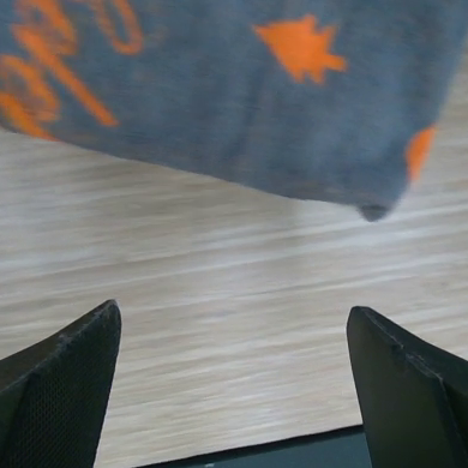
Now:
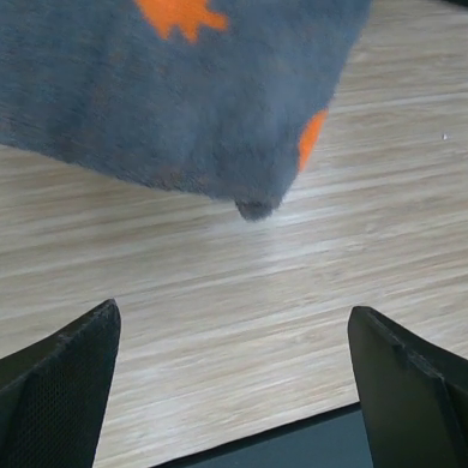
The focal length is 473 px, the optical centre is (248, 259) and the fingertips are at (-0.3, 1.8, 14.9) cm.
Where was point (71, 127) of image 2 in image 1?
[235, 157]
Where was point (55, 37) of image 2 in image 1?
[224, 93]
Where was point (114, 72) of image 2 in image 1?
[264, 114]
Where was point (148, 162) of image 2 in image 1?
[289, 179]
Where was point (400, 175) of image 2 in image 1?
out of view
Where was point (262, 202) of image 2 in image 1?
[380, 204]
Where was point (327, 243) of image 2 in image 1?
[436, 256]
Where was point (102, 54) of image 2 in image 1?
[256, 101]
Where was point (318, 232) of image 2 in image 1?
[428, 246]
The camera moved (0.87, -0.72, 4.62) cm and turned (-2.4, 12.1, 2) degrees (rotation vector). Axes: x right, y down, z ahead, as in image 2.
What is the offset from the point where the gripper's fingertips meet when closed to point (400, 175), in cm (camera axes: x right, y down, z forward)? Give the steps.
Match in image 1: out of view, so can't triangulate
Depth ~ 22.8 cm
Right of the camera = (x - centre x) * depth / focal length = (400 - 248) * 22.8 / 473 = 7.3 cm
Down from the camera = (y - centre y) * depth / focal length = (175 - 259) * 22.8 / 473 = -4.0 cm
Offset = (right, down, depth) - fingertips = (7.3, -4.0, 22.8) - (-0.3, 1.8, 14.9) = (7.6, -5.8, 7.9) cm
Would closing now pinch that exact spot? no
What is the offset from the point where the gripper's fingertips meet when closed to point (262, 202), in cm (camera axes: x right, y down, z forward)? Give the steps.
Match in image 1: (380, 204)
Lens distortion: too large to triangulate
Depth ~ 19.2 cm
Right of the camera = (x - centre x) * depth / focal length = (262 - 248) * 19.2 / 473 = 0.6 cm
Down from the camera = (y - centre y) * depth / focal length = (202 - 259) * 19.2 / 473 = -2.3 cm
Offset = (right, down, depth) - fingertips = (0.6, -2.3, 19.2) - (-0.3, 1.8, 14.9) = (0.9, -4.1, 4.3) cm
Would closing now pinch that exact spot? no
